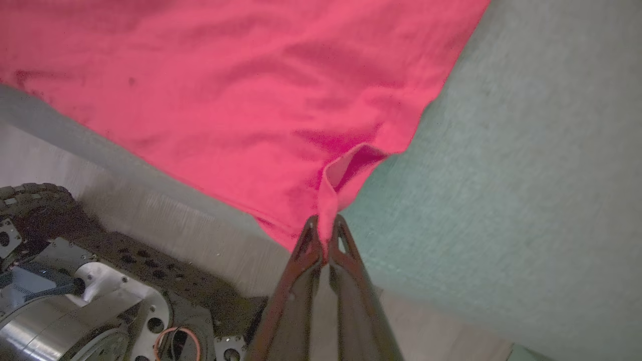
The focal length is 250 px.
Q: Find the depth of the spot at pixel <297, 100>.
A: ~0.136 m
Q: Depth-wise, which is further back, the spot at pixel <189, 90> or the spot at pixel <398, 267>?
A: The spot at pixel <398, 267>
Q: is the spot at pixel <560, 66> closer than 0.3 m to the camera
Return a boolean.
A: True
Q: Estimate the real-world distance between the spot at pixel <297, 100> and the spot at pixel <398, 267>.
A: ~0.124 m
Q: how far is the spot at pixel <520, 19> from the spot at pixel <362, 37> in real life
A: ~0.091 m
